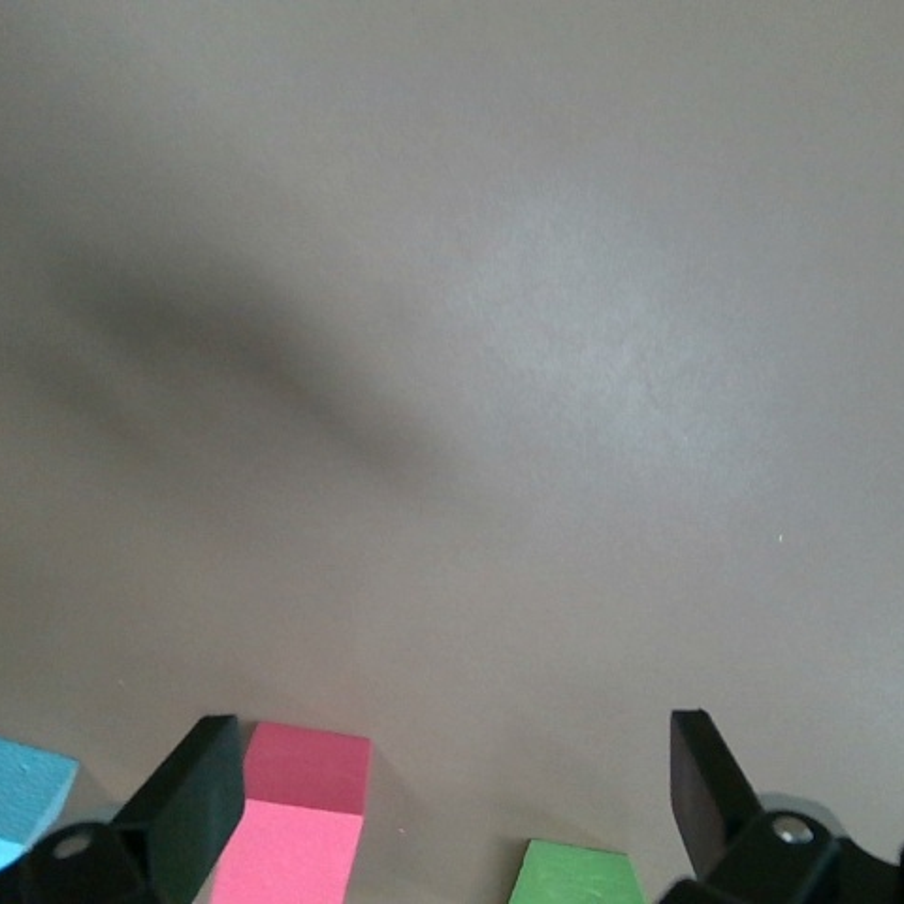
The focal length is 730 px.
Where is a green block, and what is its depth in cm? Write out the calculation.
Pixel: (562, 874)
Endpoints: (520, 871), (633, 871)
Apparent size = 633 − 520 = 113 px
Physical size ≈ 6.4 cm
Depth = focal length × physical size / apparent size = 730 × 6.4 / 113 = 41.3 cm
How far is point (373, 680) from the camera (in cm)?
37.3
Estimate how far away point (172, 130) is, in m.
0.31
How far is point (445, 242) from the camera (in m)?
0.33
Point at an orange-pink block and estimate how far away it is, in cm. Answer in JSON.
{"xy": [289, 852], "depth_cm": 32.3}
